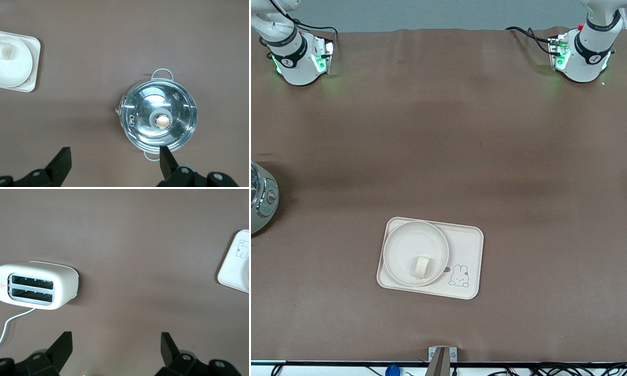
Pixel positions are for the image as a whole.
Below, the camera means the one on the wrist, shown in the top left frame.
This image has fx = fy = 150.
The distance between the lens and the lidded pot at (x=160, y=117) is 42.9 cm.
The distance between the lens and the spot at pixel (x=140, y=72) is 59.8 cm.
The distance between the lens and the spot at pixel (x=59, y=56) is 59.8 cm.
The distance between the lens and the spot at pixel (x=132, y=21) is 58.4 cm.
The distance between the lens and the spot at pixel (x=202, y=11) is 57.7 cm.
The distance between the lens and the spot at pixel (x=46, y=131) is 62.3 cm.
